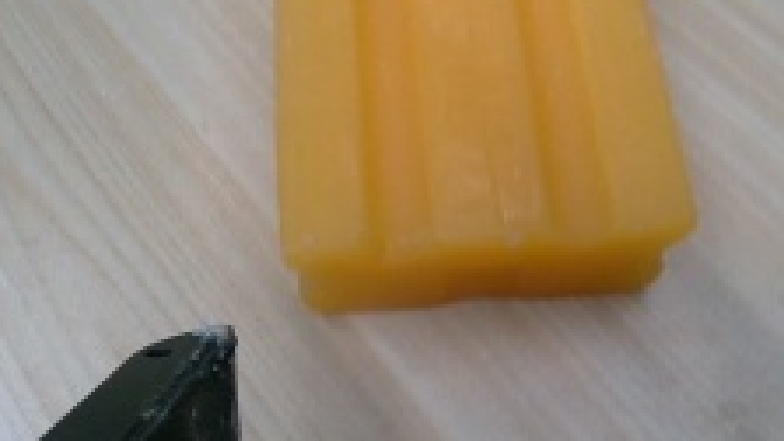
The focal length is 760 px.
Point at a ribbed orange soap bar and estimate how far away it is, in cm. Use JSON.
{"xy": [484, 176], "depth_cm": 13.1}
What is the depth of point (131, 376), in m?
0.081
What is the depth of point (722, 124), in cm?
17.2
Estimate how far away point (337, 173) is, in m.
0.130
